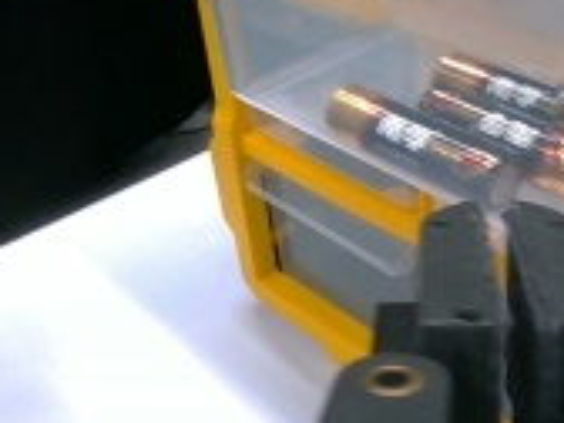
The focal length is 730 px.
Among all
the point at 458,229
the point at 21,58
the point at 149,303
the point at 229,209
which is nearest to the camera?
the point at 458,229

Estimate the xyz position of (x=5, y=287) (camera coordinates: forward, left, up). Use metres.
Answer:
(0.502, 0.169, -0.048)

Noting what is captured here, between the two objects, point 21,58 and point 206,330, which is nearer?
point 206,330

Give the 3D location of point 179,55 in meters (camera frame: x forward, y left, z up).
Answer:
(1.597, 0.202, 0.326)

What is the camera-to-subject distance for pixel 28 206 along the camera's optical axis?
5.021 feet

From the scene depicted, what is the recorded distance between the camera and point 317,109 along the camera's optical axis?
0.597 ft

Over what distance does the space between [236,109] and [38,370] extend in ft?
0.62

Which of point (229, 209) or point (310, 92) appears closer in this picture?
point (310, 92)

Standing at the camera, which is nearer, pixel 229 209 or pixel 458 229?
pixel 458 229

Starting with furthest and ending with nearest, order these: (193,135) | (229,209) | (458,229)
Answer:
(193,135) > (229,209) > (458,229)

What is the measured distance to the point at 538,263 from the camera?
0.290 ft

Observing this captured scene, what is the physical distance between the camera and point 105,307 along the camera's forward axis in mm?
473

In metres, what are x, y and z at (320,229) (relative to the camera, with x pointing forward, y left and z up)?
(0.352, -0.020, -0.009)

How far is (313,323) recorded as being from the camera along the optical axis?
404mm

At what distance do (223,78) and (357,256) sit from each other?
0.11m

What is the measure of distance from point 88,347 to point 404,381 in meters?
0.40

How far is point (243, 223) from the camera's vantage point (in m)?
0.42

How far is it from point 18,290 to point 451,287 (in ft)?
1.48

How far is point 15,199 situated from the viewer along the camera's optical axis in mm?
1506

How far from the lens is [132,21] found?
1494mm

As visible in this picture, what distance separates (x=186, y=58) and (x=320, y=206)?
1.31 m

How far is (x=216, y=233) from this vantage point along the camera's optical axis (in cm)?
51.9

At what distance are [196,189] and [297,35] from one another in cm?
27.3
